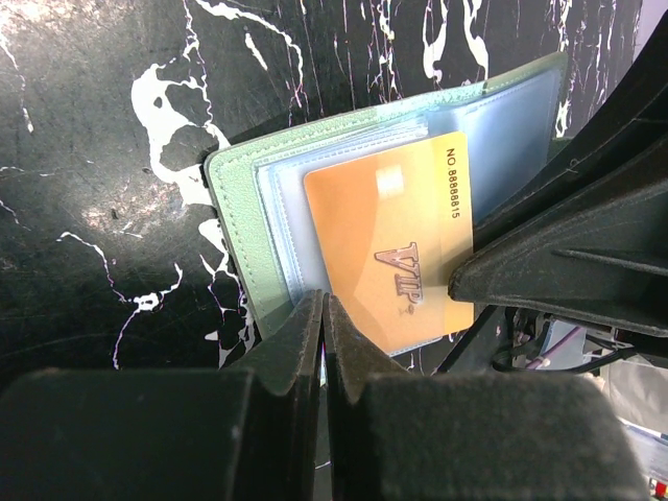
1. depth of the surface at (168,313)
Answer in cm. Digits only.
11.6
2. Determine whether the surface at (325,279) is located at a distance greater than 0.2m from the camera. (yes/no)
no
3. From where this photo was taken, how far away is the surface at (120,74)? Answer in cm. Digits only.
9.5
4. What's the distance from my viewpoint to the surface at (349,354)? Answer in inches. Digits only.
3.4
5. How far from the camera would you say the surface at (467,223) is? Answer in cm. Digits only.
14.3
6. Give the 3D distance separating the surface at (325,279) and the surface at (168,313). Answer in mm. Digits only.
53
